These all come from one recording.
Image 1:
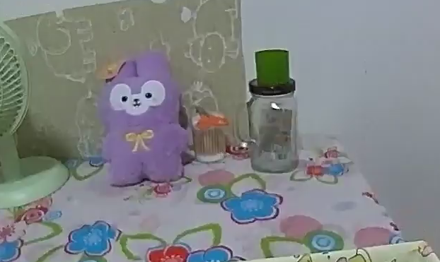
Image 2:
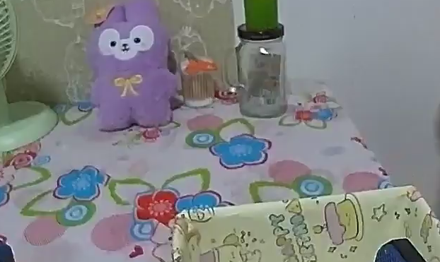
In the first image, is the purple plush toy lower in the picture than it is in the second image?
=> Yes.
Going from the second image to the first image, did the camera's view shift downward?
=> No.
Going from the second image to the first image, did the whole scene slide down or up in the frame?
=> Down.
